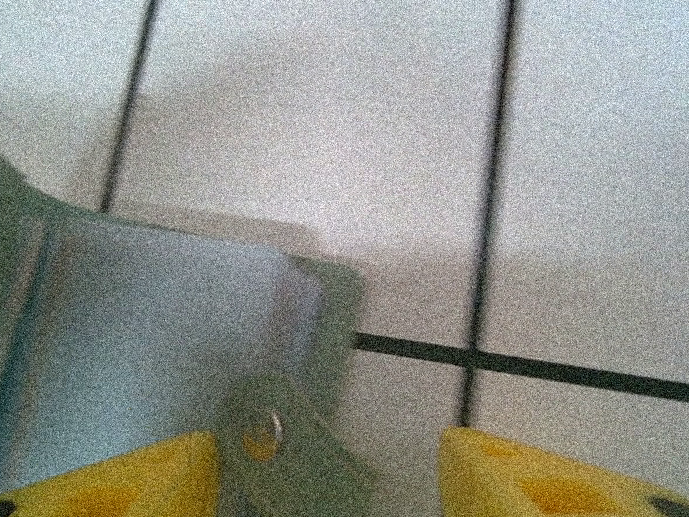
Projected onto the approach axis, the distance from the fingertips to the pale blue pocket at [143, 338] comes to 0.7 inches.
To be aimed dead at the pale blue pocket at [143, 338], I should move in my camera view up.
